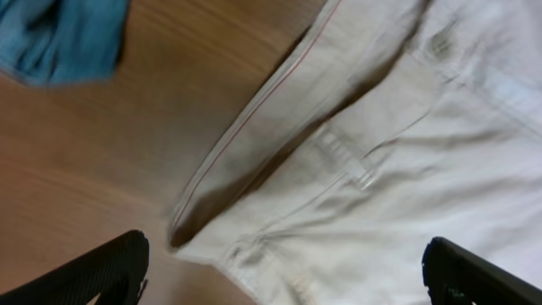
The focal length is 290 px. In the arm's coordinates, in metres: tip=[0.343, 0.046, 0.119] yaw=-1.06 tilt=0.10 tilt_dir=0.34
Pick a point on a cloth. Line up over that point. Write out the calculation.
Cloth: at (63, 17)
Spot straight below the gripper: (283, 130)
Offset right in the picture ≈ -0.124 m
Offset up in the picture ≈ 0.074 m
Picture right, in the arm's axes = (cos(yaw), sin(yaw)) = (cos(-1.06), sin(-1.06)) = (0.489, -0.872)
Picture up, in the arm's axes = (-sin(yaw), cos(yaw)) = (0.872, 0.489)
Move = offset right * picture right + offset up * picture up = -0.124 * (0.489, -0.872) + 0.074 * (0.872, 0.489) = (0.004, 0.144) m
Target = tip + move = (0.343, 0.046) + (0.004, 0.144) = (0.347, 0.190) m
Distance to move = sqrt(0.004^2 + 0.144^2) = 0.144 m
Lined up before the move (within 0.02 m)? 0.144 >= 0.02, so no
